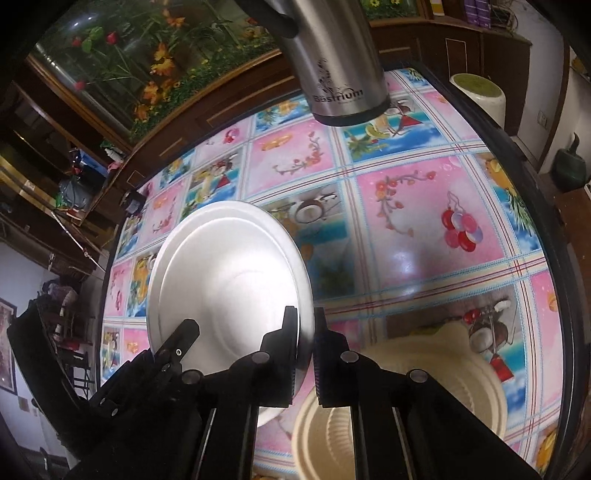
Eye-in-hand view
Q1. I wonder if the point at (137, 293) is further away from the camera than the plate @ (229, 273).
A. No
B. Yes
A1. B

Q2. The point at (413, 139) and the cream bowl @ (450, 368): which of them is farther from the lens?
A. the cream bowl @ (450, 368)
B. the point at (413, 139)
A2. B

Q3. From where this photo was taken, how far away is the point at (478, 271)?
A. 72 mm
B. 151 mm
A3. B

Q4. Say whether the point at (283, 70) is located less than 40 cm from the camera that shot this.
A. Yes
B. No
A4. B

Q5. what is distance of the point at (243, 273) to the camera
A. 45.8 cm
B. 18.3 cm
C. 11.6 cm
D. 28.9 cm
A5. B

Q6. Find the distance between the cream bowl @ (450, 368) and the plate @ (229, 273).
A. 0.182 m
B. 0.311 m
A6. A

